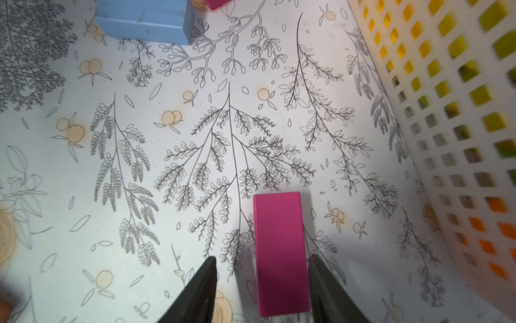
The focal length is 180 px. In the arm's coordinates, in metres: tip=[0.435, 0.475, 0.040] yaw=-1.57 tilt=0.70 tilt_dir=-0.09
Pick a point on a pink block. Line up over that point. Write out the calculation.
Pink block: at (283, 297)
Spot straight below the gripper: (260, 261)
Error right in the picture ≈ 0.014 m
Error up in the picture ≈ -0.017 m
Picture right, in the arm's axes = (cos(yaw), sin(yaw)) = (cos(-1.57), sin(-1.57)) = (0.001, -1.000)
Picture up, in the arm's axes = (-sin(yaw), cos(yaw)) = (1.000, 0.001)
Move = error right × picture right + error up × picture up = 0.014 × (0.001, -1.000) + (-0.017) × (1.000, 0.001) = (-0.017, -0.014) m
Goal = tip + move = (0.435, 0.475) + (-0.017, -0.014) = (0.418, 0.461) m
Length of the move = √((-0.017)² + (-0.014)²) = 0.022 m
Already lined up (within 0.02 m)? 0.022 ≥ 0.02, so no
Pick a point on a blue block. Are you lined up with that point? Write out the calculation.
Blue block: at (154, 20)
Spot straight below the gripper: (260, 261)
Error right in the picture ≈ -0.078 m
Error up in the picture ≈ 0.148 m
Picture right, in the arm's axes = (cos(yaw), sin(yaw)) = (cos(-1.57), sin(-1.57)) = (0.001, -1.000)
Picture up, in the arm's axes = (-sin(yaw), cos(yaw)) = (1.000, 0.001)
Move = error right × picture right + error up × picture up = -0.078 × (0.001, -1.000) + 0.148 × (1.000, 0.001) = (0.148, 0.078) m
Goal = tip + move = (0.435, 0.475) + (0.148, 0.078) = (0.583, 0.553) m
Length of the move = √(0.148² + 0.078²) = 0.167 m
Lined up (within 0.02 m)? 0.167 ≥ 0.02, so no
